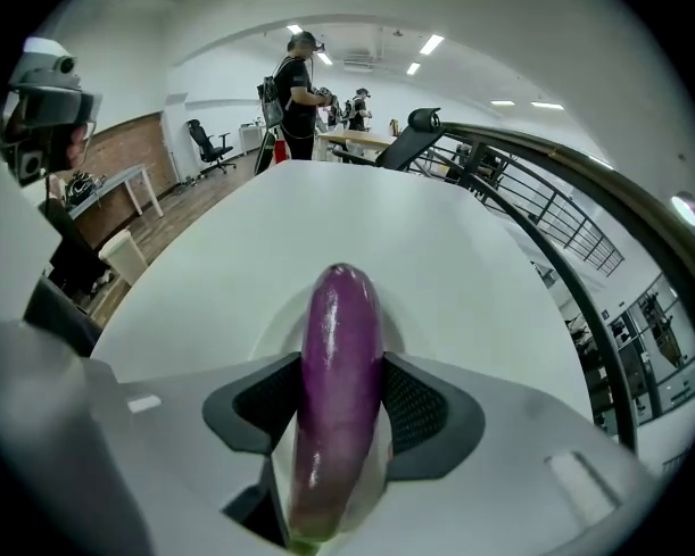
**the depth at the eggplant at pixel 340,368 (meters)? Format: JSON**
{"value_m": 0.079}

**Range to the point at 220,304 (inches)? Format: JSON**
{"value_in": 5.7}

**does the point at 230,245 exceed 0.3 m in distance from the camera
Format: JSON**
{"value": false}

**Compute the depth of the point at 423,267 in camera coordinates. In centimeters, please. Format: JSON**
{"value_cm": 20.5}

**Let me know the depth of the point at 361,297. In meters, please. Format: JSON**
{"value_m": 0.100}

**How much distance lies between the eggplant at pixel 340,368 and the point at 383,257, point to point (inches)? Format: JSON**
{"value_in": 6.1}

